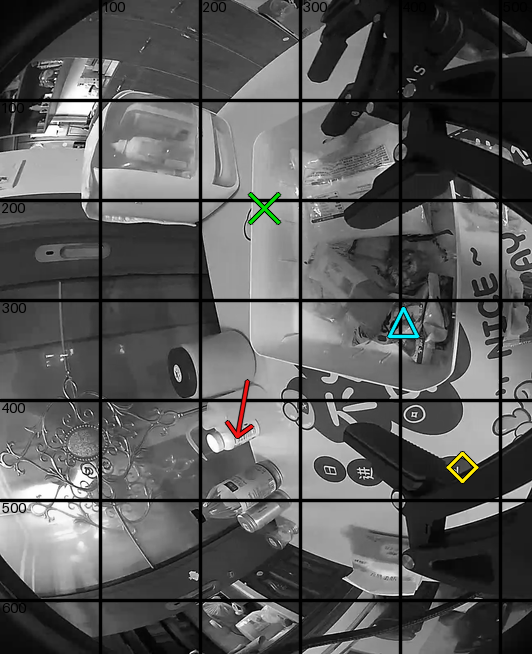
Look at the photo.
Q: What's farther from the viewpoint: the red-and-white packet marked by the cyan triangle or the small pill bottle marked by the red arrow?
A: the small pill bottle
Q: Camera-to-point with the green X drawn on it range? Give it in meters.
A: 0.312 m
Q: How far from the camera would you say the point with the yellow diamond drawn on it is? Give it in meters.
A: 0.223 m
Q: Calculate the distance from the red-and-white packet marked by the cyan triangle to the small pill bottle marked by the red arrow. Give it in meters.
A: 0.353 m
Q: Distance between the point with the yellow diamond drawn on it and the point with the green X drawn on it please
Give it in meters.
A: 0.438 m
